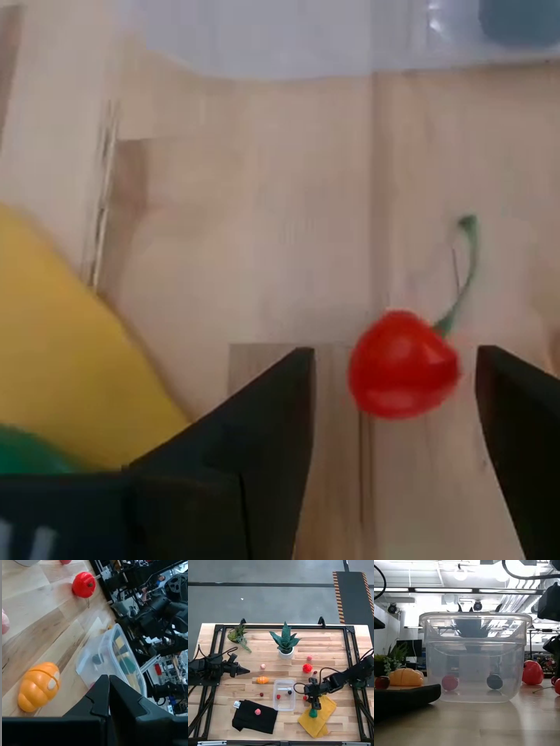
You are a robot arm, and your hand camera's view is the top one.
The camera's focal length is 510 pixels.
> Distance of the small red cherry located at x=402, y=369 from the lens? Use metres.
0.112 m from the camera.
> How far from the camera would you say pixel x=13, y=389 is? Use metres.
Estimated at 0.153 m.
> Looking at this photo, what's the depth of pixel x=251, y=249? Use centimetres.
I'd estimate 14.6 cm.
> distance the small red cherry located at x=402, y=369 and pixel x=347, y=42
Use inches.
I'd say 3.9 in.
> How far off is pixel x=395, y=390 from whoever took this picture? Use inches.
About 4.4 in from the camera.
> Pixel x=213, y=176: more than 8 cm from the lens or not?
yes
